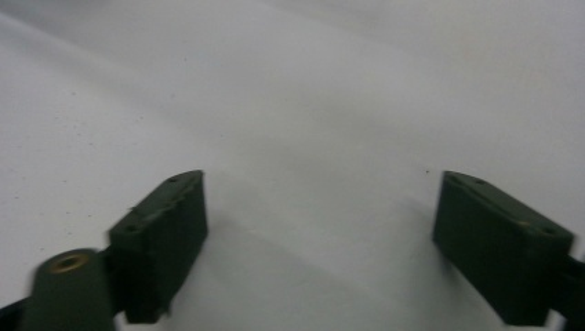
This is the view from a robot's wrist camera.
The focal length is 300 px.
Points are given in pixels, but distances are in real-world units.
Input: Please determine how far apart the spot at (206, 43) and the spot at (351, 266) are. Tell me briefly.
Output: 124 mm
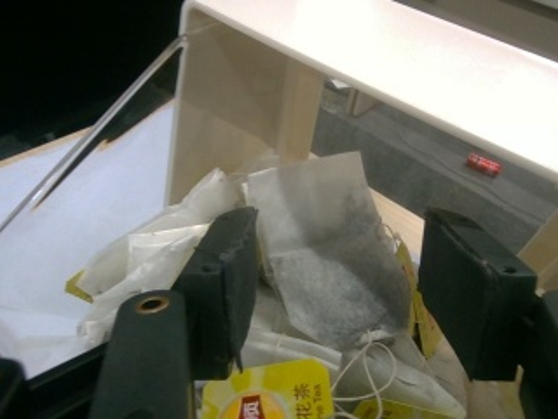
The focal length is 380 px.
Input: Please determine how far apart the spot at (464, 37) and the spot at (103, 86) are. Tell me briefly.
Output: 1457 mm
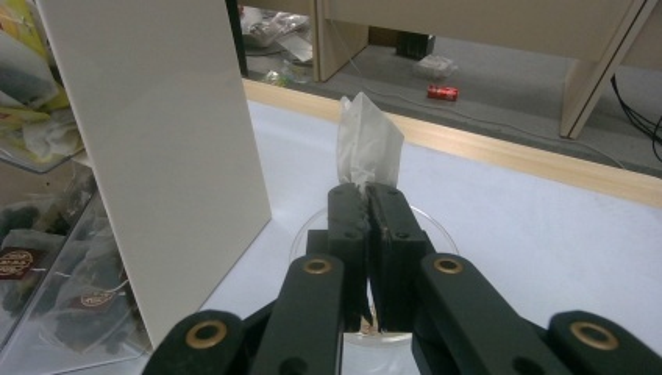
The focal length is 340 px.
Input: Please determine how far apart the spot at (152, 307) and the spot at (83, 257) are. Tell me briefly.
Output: 48 mm
